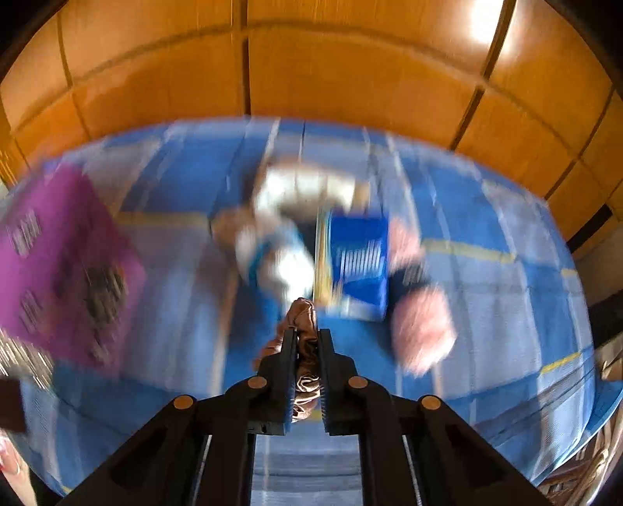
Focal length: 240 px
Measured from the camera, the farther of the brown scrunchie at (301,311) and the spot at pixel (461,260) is the spot at pixel (461,260).
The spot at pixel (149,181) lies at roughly 23.4 centimetres from the camera.
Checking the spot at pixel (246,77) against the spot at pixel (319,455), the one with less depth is the spot at pixel (319,455).
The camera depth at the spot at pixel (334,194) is 21.0 centimetres.
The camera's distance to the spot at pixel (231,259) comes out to 19.7 centimetres.
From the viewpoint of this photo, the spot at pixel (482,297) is 20.4 centimetres away.
